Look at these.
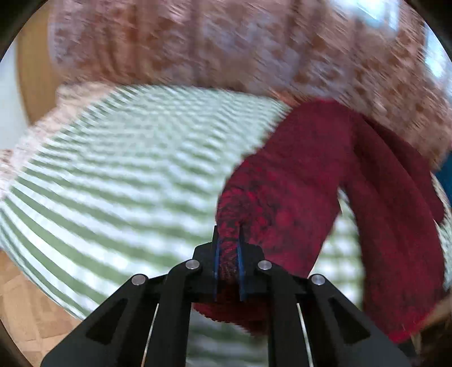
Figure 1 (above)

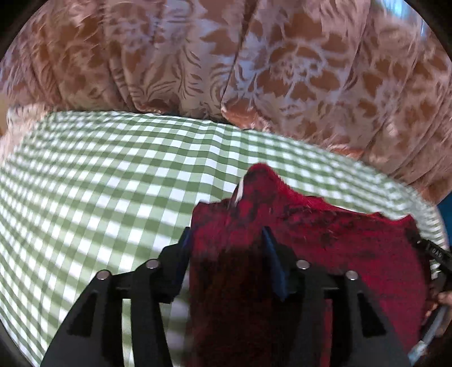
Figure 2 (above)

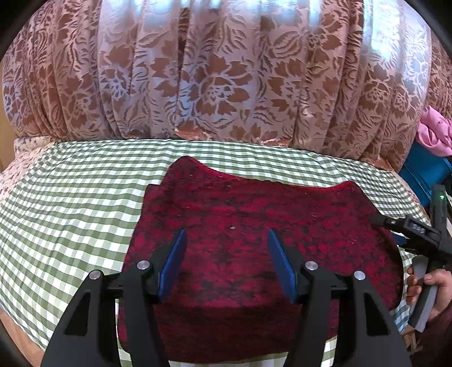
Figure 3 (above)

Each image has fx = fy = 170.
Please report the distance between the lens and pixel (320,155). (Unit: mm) 503
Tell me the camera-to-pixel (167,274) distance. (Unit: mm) 72
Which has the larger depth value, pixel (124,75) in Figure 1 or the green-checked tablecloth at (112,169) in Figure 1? pixel (124,75) in Figure 1
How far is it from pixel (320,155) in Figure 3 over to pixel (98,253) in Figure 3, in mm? 617
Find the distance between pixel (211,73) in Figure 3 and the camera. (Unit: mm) 377
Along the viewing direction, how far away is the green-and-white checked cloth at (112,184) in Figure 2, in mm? 179
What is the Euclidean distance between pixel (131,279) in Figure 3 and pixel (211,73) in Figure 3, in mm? 462
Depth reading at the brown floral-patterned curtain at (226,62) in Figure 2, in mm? 218
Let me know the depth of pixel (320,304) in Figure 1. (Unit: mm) 48
